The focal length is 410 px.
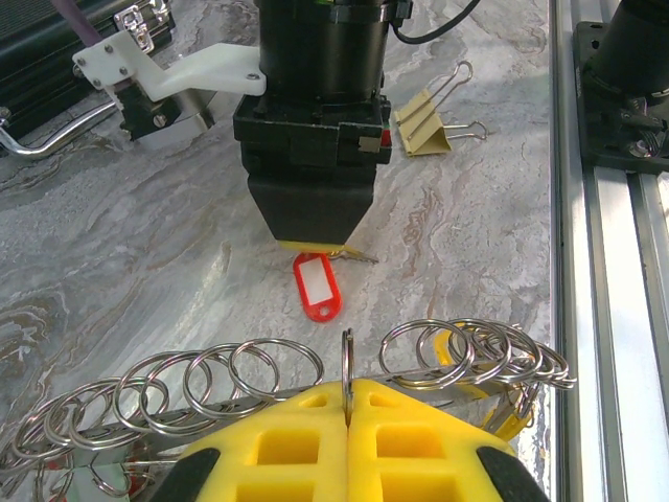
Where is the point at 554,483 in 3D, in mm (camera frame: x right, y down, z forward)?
(96, 104, 181)

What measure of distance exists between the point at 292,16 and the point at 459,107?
0.226 m

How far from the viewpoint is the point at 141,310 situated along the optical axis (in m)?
0.240

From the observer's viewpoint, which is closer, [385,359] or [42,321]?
[385,359]

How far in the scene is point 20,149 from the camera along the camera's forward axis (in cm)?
30.6

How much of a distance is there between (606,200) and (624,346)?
10.8 cm

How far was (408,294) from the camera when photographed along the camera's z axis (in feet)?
0.785

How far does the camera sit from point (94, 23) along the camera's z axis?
1.116ft

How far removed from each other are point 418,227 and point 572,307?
0.100 m

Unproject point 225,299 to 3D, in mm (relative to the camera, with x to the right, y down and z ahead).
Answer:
(-67, 28, 242)

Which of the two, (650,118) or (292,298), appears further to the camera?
(650,118)

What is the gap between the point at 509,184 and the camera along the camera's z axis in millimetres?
286

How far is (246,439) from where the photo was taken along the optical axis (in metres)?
0.067

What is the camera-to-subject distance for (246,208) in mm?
283

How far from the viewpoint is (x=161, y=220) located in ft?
0.918

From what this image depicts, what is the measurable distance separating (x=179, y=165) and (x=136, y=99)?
5.31 inches

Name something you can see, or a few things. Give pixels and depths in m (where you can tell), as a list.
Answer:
- yellow tag (452, 350)
- red tag (317, 284): 0.242 m
- yellow binder clip (429, 110): 0.300 m
- keyring (347, 362)

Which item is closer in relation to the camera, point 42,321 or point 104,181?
point 42,321
